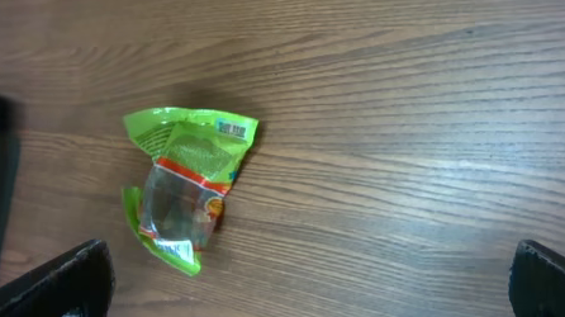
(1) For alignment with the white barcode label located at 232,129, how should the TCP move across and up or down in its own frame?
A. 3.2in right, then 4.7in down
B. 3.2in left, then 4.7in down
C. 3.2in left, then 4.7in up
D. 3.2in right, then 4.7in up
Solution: B.
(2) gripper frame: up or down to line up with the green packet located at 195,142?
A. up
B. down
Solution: B.
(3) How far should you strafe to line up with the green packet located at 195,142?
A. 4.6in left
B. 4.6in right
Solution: A.
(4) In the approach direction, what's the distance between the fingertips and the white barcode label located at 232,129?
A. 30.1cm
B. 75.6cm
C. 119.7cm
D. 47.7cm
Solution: A.
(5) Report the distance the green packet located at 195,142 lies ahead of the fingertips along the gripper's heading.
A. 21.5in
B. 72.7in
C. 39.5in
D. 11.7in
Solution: D.
